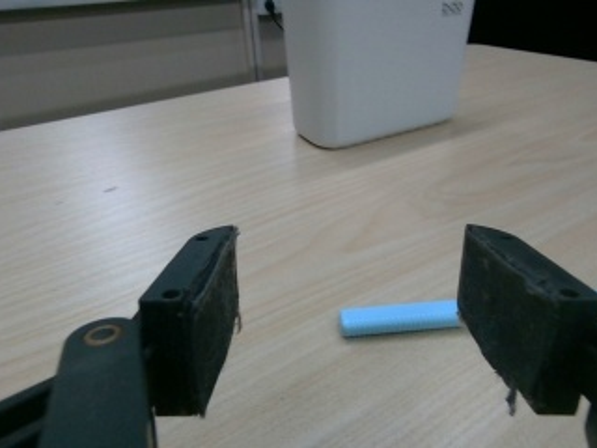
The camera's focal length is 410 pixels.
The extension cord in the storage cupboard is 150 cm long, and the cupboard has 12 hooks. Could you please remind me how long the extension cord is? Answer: The extension cord is 150 cm long.
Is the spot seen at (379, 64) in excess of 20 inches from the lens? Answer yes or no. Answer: no
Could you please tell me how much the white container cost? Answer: The photo can't tell me that.
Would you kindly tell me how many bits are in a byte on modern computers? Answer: Eight bits.
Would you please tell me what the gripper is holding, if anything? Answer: Nothing; its jaws are open.
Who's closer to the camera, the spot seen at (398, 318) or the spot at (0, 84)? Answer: spot seen at (398, 318)
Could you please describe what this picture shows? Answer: Two dark gripper fingers reach over a light wood-grain table, with a light blue stick lying on it and a white container standing behind.
